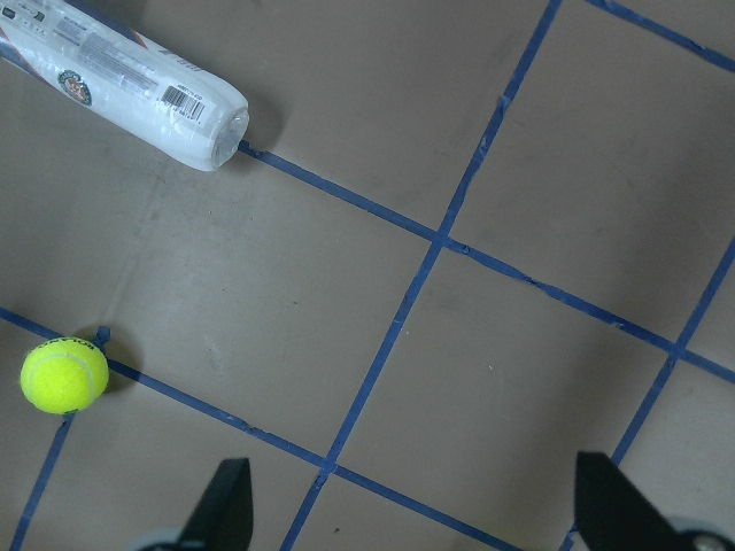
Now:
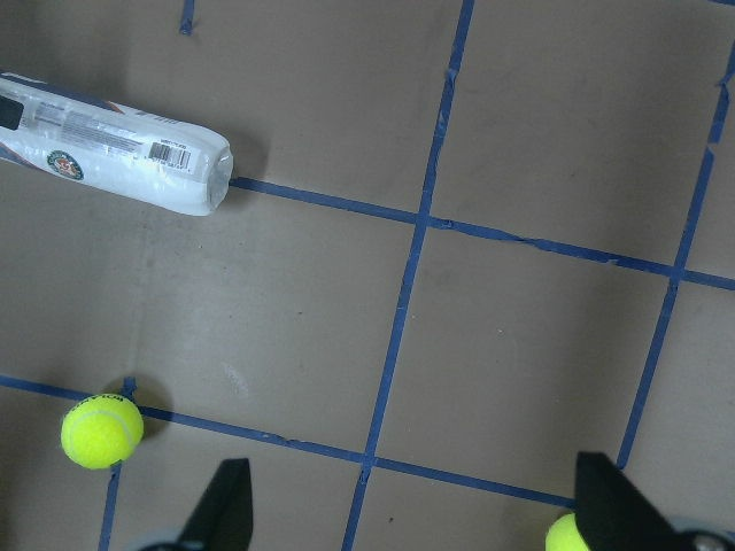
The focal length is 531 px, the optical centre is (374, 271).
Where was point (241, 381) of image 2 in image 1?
[219, 357]
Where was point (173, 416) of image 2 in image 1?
[141, 376]
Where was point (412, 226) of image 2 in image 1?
[428, 243]
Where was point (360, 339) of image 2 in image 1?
[349, 342]
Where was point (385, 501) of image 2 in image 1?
[335, 510]
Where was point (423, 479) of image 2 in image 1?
[378, 497]
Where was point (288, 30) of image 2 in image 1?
[352, 16]
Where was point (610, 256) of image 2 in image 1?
[616, 319]
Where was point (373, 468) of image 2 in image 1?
[331, 475]
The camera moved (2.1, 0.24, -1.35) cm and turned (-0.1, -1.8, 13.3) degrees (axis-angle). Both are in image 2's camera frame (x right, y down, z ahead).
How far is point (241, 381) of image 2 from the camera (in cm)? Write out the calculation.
Same point in image 1: (219, 357)
Lens distortion: small
Without the rotation = (219, 357) rotated by (0.1, 1.8, -13.3) degrees = (260, 387)
Shift in x = 260 − 241 = 19 px
Pixels from centre = 260 − 374 = -114 px
Depth = (focal length × move right − pixels from centre × move ahead) ÷ shift = (531 × 2.1 − (-114) × (-1.35)) ÷ 19 = (1115.1 − 153.9) ÷ 19 = 961.2 ÷ 19 = 50.6 cm
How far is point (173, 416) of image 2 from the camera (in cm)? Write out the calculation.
Same point in image 1: (141, 376)
Lens distortion: small
Without the rotation = (141, 376) rotated by (0.1, 1.8, -13.3) degrees = (190, 422)
Shift in x = 190 − 173 = 17 px
Pixels from centre = 190 − 374 = -184 px
Depth = (focal length × move right − pixels from centre × move ahead) ÷ shift = (531 × 2.1 − (-184) × (-1.35)) ÷ 17 = (1115.1 − 248.4) ÷ 17 = 866.7 ÷ 17 = 51.0 cm
